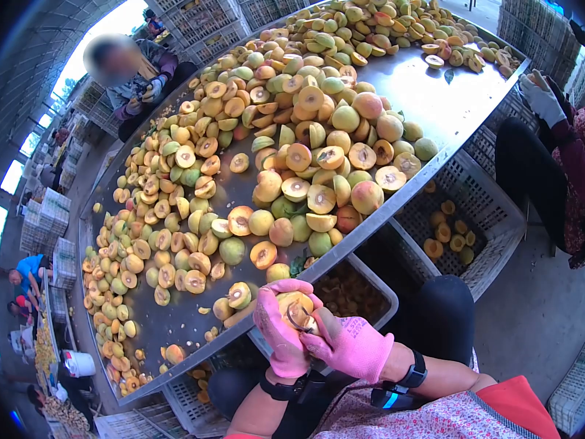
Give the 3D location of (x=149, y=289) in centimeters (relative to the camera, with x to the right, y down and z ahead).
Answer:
(-44.8, 21.2, 57.3)

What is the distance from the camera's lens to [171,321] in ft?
1.690

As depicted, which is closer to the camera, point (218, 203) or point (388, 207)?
point (388, 207)

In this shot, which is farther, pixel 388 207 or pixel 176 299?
pixel 176 299

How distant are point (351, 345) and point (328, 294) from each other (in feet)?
1.511

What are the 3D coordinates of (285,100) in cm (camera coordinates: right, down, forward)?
(-2.3, -32.8, 56.1)

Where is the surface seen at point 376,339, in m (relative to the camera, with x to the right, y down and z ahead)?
(0.114, 0.165, 0.263)

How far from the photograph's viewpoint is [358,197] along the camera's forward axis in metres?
0.400

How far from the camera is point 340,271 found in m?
0.726

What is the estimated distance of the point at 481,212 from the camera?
57.9cm

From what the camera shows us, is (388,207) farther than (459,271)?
No

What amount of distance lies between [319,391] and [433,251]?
599mm

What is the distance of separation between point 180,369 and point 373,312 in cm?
57.1

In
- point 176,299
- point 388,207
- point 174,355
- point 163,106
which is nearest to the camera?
point 388,207

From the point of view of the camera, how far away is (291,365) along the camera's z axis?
27.5 cm

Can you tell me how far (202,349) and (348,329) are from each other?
340 mm

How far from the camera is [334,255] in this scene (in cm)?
38.6

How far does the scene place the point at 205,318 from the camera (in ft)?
1.580

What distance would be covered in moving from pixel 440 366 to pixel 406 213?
629mm

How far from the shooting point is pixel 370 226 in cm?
37.9

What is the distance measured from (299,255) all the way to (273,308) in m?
0.190

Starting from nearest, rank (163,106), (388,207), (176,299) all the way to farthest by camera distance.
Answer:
(388,207) → (176,299) → (163,106)

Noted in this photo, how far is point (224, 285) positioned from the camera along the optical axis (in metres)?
0.503
